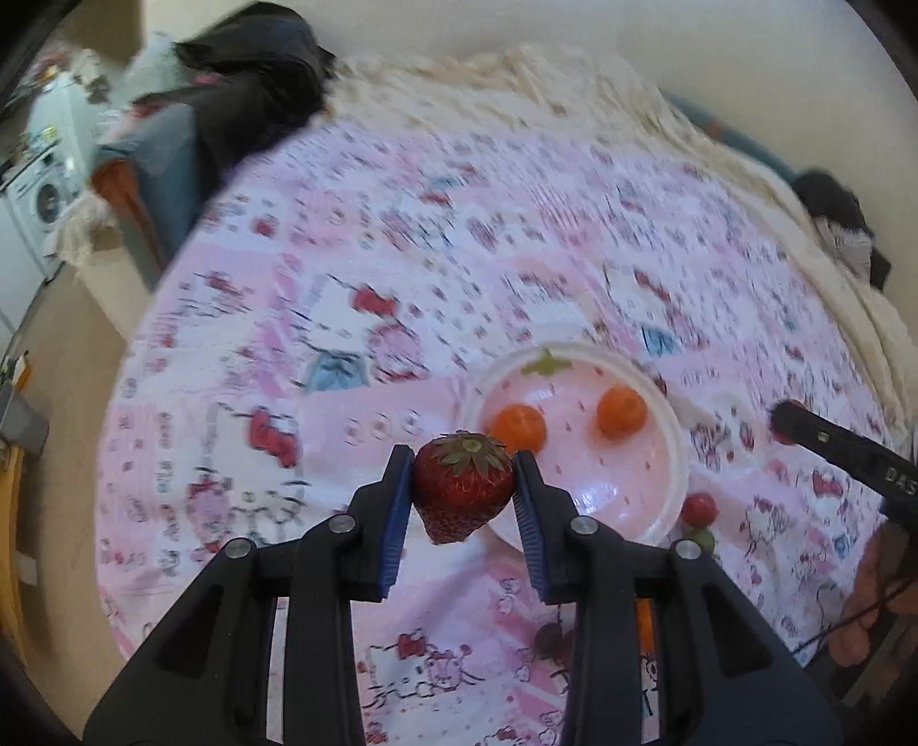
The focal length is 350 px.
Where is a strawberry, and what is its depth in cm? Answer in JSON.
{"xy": [462, 486], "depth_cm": 10.1}
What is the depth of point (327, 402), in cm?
24.9
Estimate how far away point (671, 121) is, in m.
0.840
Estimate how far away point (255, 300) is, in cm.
27.5
